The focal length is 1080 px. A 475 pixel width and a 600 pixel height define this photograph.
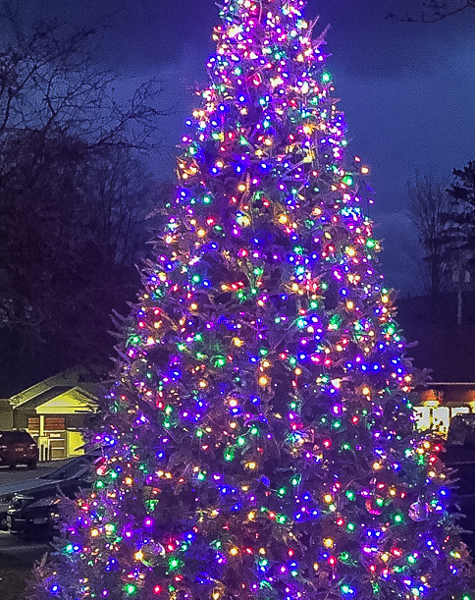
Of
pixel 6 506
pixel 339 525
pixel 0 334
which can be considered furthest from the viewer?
pixel 0 334

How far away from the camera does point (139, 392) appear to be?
7496 millimetres

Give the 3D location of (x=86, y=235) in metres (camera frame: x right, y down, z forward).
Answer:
(-1.88, -0.81, 13.46)

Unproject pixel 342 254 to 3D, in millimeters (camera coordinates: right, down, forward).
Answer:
(728, -314, 7461)

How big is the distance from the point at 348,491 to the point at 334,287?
140 centimetres

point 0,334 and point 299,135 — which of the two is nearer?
point 299,135

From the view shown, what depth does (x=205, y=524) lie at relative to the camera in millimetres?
6896

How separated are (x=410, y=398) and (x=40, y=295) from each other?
19.4 feet

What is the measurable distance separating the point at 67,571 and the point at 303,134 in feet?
11.4

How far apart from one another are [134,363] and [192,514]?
1194 mm

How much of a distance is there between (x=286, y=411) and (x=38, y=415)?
158 ft

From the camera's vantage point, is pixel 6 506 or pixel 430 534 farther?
pixel 6 506

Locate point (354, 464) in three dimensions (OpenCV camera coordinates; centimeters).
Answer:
(78, 110, 719)

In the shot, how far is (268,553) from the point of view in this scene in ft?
22.7

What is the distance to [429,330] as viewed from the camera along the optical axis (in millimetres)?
46834

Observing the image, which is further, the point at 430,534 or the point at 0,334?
the point at 0,334

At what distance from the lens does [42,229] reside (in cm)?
1193

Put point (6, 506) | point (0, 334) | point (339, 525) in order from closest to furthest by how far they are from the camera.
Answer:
point (339, 525) → point (6, 506) → point (0, 334)

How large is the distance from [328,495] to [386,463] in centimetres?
49

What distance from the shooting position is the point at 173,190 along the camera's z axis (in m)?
7.69

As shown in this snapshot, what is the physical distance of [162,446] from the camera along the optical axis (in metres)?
7.24

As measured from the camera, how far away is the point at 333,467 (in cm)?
715

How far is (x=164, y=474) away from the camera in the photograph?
7.09 meters
